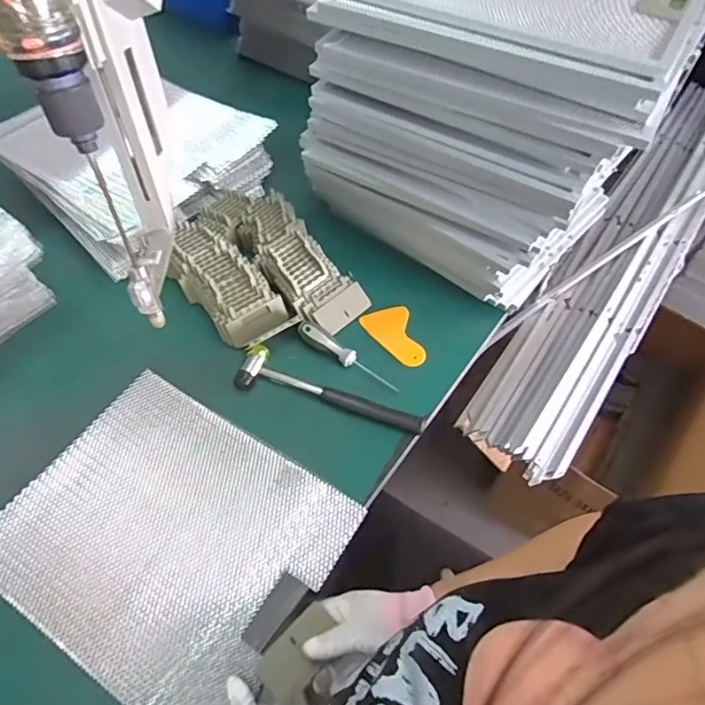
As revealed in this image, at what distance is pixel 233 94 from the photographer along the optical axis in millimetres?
1062

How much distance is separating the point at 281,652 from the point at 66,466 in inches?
12.53

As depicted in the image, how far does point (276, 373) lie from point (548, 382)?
471mm

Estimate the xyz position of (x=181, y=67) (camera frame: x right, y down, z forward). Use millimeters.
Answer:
(-365, -607, 1100)

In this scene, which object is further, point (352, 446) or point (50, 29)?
point (352, 446)

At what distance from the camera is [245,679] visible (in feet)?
1.59

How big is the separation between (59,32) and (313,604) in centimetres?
51.0

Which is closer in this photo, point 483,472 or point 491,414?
point 491,414

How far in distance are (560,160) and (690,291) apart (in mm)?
1236

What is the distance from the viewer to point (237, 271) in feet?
2.34

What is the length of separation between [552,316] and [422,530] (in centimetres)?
47.8

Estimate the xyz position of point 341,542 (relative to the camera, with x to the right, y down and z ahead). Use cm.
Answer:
(-1.2, 20.5, 55.5)

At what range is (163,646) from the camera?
19.69 inches

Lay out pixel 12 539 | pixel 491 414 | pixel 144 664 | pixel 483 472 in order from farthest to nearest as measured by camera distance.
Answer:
pixel 483 472 > pixel 491 414 > pixel 12 539 > pixel 144 664

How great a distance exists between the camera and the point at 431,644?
1.099 feet

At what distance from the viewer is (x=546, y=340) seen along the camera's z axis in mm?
937

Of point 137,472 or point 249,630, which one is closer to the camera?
point 249,630

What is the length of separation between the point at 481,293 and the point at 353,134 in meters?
0.26

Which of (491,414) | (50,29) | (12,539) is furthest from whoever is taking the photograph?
(491,414)

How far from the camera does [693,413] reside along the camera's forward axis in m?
1.14

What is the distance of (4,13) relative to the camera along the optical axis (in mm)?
230

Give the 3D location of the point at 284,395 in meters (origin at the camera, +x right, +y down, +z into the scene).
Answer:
(-0.090, 0.057, 0.676)

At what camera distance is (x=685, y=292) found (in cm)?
150.2
